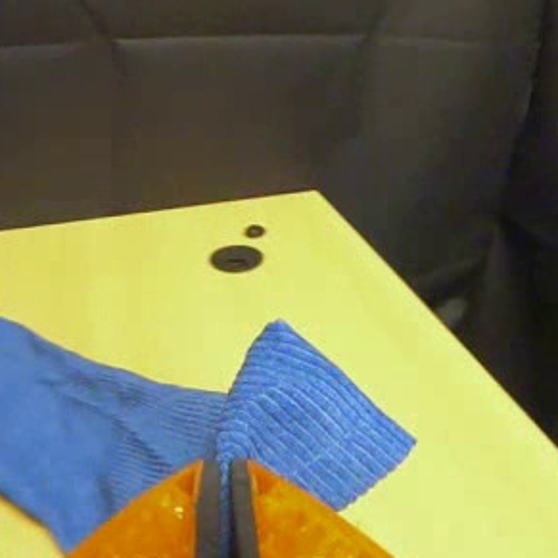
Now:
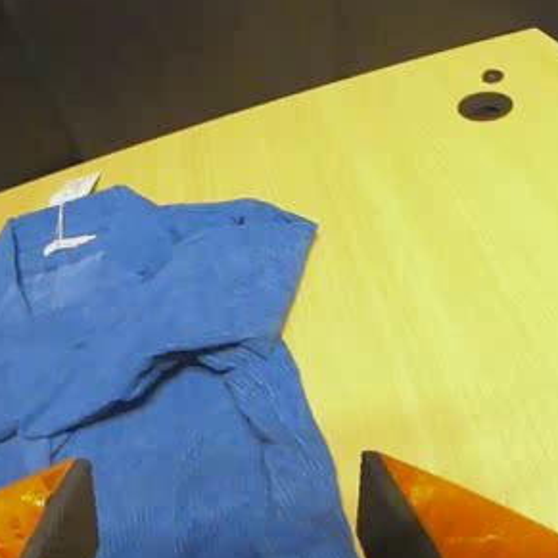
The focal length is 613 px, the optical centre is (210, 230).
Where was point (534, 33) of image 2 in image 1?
[311, 196]
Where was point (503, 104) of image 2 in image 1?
[253, 258]
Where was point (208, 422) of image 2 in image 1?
out of view
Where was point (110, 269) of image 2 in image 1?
out of view
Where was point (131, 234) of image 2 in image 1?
out of view
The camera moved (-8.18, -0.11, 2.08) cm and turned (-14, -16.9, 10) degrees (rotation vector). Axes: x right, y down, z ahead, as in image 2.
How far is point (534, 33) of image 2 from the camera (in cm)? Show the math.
Match in image 1: (311, 196)
Lens distortion: too large to triangulate
Depth ≈ 66.4 cm
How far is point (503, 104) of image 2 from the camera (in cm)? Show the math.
Match in image 1: (253, 258)
Lens distortion: too large to triangulate
Depth ≈ 55.7 cm
